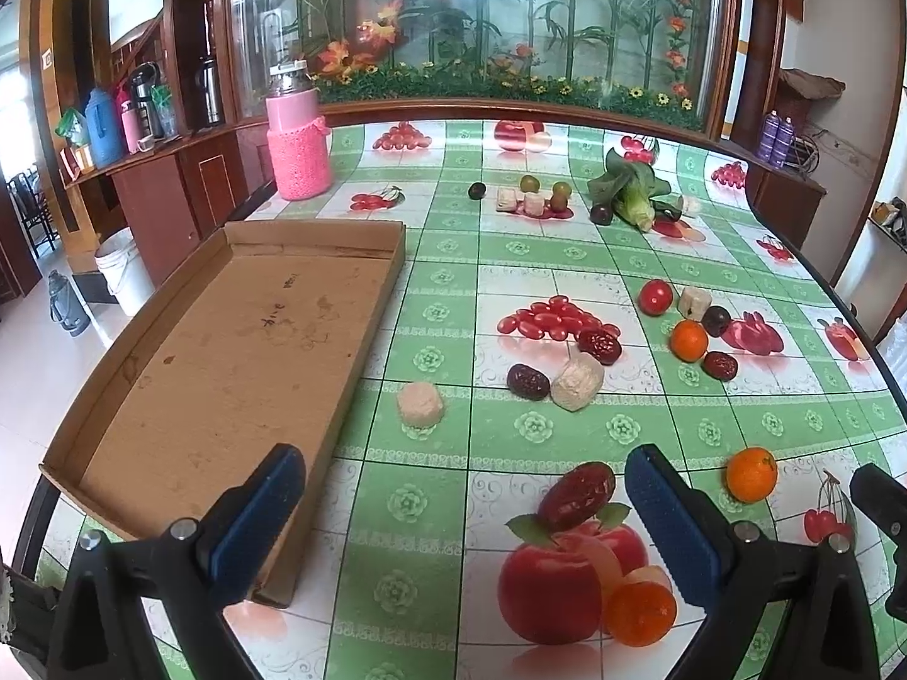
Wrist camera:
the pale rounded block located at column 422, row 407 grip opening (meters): 0.026
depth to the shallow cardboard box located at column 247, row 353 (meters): 0.251
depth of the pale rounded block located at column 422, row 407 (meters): 0.212
